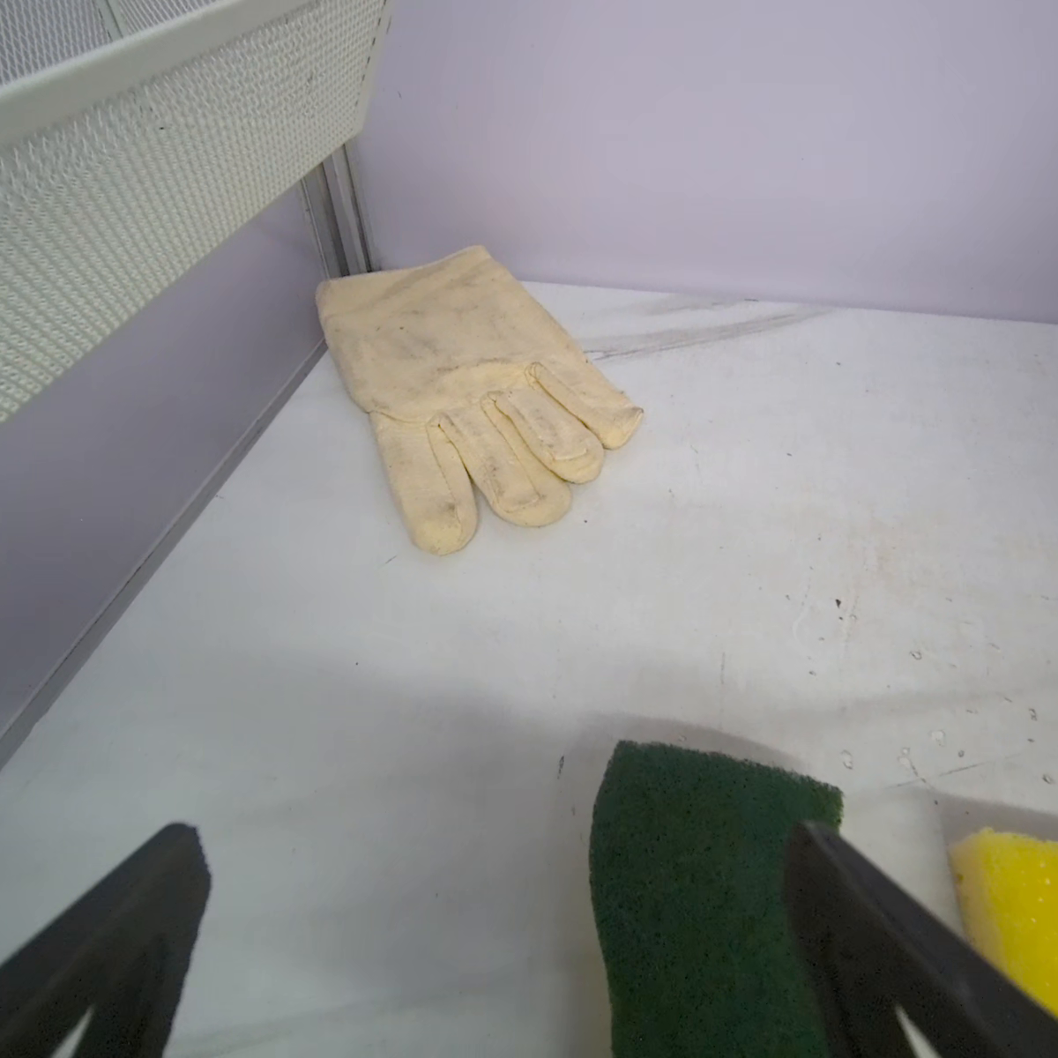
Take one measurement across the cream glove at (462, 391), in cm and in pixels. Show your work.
True size ≈ 13.0 cm
Edges: (374, 430), (575, 342)
Size in the image = √((575 − 374)² + (430 − 342)²) = 219 px
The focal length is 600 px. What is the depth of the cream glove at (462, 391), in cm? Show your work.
Depth = focal length × true size / size in the image = 600 × 13.0 / 219 = 35.6 cm
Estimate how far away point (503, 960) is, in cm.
17.4
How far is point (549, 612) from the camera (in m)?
0.250
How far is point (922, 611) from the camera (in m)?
0.236
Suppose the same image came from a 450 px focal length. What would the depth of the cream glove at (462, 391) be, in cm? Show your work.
Depth = focal length × true size / size in the image = 450 × 13.0 / 219 = 26.7 cm
